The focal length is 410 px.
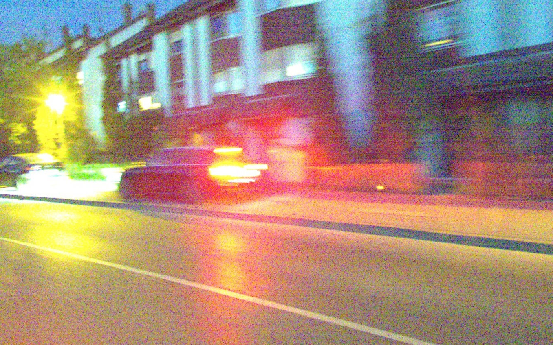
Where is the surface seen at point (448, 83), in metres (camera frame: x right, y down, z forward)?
(4.37, -2.21, 10.48)

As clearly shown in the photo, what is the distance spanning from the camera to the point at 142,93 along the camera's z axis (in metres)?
27.0

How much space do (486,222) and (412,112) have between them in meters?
3.05

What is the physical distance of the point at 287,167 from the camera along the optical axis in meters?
12.1

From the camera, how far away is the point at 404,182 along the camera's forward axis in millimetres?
10078

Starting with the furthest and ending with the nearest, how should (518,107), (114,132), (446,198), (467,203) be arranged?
(114,132)
(518,107)
(446,198)
(467,203)

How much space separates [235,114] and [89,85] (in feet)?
65.5

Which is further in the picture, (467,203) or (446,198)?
(446,198)

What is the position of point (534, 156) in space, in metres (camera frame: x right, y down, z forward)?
(5.23, -0.33, 8.54)

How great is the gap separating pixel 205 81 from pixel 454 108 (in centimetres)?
1231

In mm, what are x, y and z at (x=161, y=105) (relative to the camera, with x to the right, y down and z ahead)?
(-6848, -3857, 23766)

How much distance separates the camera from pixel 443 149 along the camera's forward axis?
12243 mm

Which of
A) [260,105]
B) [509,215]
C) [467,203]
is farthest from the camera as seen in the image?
[260,105]

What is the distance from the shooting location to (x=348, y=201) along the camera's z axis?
9.81m

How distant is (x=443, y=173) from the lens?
12.2m

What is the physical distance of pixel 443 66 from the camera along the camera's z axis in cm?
1120

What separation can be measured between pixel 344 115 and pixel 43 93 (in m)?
23.0

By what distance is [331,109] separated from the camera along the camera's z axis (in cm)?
1068

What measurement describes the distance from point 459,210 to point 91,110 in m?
29.1

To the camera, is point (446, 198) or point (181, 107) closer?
point (446, 198)

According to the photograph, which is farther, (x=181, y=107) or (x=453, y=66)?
(x=181, y=107)

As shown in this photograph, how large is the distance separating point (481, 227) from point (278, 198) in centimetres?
525

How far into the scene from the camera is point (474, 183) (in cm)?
1078
